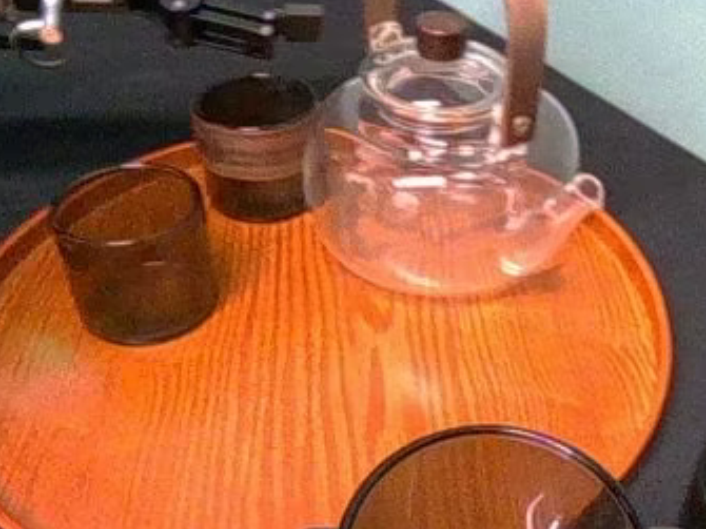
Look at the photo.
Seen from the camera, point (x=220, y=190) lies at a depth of 0.472 metres.
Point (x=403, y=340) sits 0.394 metres from the camera.
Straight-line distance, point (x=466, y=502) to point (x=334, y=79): 0.485 metres.
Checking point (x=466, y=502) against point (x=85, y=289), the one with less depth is point (x=466, y=502).
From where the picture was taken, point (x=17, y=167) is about 0.543 metres away.
